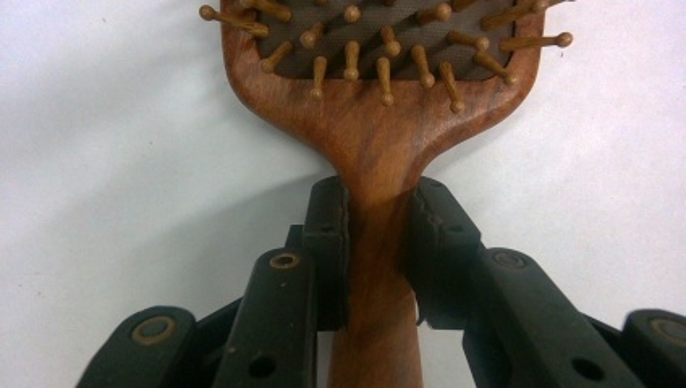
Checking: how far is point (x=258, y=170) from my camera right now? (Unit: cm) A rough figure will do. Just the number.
11
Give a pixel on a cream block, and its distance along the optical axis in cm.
Not in this picture.
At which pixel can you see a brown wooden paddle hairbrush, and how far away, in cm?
(x=381, y=138), 8 cm
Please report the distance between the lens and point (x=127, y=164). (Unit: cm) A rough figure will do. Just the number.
10
